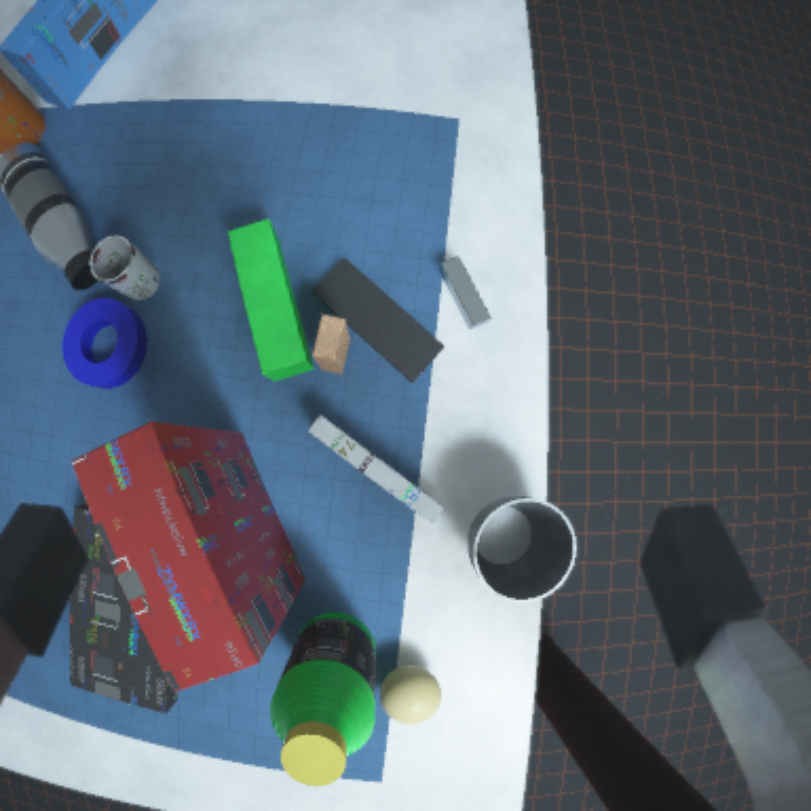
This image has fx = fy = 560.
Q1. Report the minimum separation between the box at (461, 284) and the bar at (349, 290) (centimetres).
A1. 2

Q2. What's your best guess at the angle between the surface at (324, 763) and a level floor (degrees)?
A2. 0

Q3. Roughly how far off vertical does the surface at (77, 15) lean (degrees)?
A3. 0

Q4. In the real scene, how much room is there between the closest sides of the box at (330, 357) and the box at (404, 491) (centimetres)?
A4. 3

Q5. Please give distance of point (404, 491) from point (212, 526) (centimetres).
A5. 14

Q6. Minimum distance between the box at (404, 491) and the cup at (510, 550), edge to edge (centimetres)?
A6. 2

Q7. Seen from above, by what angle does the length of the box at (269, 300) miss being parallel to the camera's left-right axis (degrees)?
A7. 73

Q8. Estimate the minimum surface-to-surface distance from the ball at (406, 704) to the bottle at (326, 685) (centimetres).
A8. 1

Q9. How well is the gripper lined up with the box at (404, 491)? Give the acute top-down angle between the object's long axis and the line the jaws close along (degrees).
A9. 37

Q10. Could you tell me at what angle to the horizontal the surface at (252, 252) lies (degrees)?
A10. 0

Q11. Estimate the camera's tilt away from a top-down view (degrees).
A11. 5

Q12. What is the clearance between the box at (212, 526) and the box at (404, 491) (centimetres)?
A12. 5

